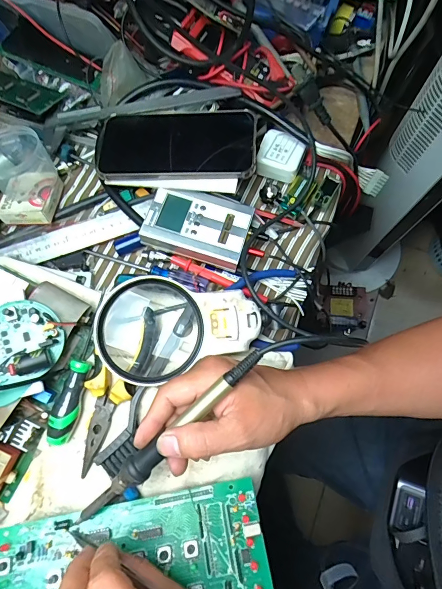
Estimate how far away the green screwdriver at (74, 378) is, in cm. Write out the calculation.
Edges: (92, 328), (50, 445)
True size across the view ≈ 11.9 cm
Apparent size = √((92 - 50)² + (445 - 328)²) = 124 px
Focal length ≈ 380 px
Depth = focal length · true size / apparent size = 380 · 11.9 / 124 = 36.5 cm
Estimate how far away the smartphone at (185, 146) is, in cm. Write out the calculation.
Edges: (95, 148), (254, 144)
True size across the view ≈ 16.3 cm
Apparent size = √((254 - 95)² + (148 - 144)²) = 159 px
Depth = focal length · true size / apparent size = 380 · 16.3 / 159 = 39.0 cm
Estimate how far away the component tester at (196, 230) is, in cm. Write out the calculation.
Edges: (147, 213), (245, 242)
True size across the view ≈ 10.7 cm
Apparent size = √((245 - 147)² + (242 - 213)²) = 102 px
Depth = focal length · true size / apparent size = 380 · 10.7 / 102 = 39.9 cm
